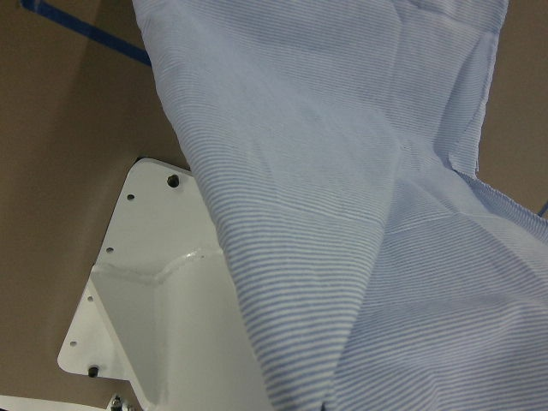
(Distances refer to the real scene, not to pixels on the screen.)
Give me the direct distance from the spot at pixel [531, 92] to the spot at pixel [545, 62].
Approximately 0.034 metres.
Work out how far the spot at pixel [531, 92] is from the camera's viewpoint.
That's 0.460 metres.
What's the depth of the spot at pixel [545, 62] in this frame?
0.449 metres or so.
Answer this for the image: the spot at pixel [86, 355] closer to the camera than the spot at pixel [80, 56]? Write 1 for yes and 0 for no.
0
